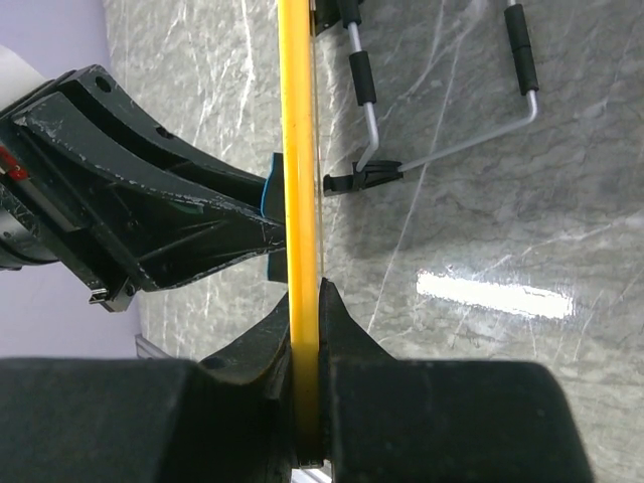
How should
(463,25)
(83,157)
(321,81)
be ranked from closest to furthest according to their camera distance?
(83,157) → (463,25) → (321,81)

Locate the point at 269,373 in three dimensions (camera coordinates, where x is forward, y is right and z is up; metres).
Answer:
(0.065, -0.010, -0.022)

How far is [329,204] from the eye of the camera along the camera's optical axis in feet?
1.256

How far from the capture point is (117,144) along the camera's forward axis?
168 mm

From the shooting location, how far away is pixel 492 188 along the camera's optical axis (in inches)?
10.57

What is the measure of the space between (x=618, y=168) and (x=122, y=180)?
0.830 feet

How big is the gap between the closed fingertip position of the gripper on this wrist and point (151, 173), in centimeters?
9.0

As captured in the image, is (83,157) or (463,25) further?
(463,25)

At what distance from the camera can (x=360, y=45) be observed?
330 mm

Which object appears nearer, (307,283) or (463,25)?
(307,283)

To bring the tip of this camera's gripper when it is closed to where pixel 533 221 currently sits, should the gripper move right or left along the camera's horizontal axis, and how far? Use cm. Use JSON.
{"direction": "right", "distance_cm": 13.6}

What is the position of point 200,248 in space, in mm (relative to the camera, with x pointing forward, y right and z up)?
(195, -64, -4)

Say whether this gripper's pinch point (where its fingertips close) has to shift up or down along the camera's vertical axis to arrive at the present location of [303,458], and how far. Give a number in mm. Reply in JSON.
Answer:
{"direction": "down", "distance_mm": 32}

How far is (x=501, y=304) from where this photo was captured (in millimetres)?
275

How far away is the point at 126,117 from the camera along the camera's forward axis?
180 millimetres

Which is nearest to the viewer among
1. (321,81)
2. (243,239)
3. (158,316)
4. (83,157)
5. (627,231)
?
(83,157)

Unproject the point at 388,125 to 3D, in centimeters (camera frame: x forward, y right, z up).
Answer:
(32.2, 4.8, 9.3)

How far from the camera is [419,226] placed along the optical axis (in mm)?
315

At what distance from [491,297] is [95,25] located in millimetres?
876

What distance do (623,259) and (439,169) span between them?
12.9cm

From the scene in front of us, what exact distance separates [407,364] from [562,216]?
24.9cm

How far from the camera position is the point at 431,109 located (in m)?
0.293

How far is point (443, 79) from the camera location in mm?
283

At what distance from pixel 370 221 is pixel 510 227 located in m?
0.121

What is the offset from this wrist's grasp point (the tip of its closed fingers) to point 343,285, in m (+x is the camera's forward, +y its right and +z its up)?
(0.235, 0.019, -0.026)

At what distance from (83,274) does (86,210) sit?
0.111ft

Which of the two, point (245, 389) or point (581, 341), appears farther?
point (581, 341)
